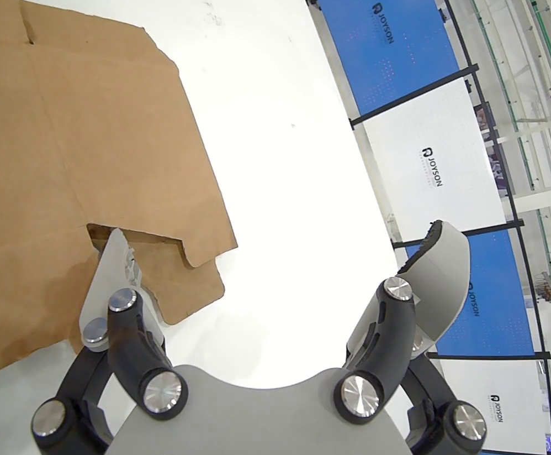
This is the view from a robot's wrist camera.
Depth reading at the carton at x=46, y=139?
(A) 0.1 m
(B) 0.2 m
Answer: (A)
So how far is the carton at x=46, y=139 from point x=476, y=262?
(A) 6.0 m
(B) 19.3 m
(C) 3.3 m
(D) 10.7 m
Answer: (C)
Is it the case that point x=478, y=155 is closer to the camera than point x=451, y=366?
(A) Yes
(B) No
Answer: (A)
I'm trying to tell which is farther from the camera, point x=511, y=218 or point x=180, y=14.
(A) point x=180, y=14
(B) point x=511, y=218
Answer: (B)
